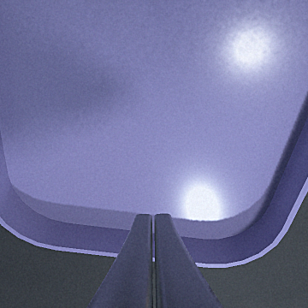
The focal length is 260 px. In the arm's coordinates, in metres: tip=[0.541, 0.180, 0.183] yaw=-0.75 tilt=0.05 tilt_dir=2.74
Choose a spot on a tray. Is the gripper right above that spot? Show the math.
Tray: pixel (155, 113)
Going straight down, the gripper lands at: (159, 109)
Gap right in the picture ≈ -0.003 m
Gap up in the picture ≈ -0.003 m
Picture right, in the arm's axes = (cos(yaw), sin(yaw)) = (cos(-0.75), sin(-0.75)) = (0.732, -0.682)
Picture up, in the arm's axes = (-sin(yaw), cos(yaw)) = (0.682, 0.732)
Move = gap right × picture right + gap up × picture up = -0.003 × (0.732, -0.682) + (-0.003) × (0.682, 0.732) = (-0.004, 0.000) m
Target = tip + move = (0.541, 0.180) + (-0.004, 0.000) = (0.537, 0.180) m
Distance to move = √((-0.004)² + 0.000²) = 0.004 m
Lined up (within 0.02 m)? 0.004 < 0.02, so yes
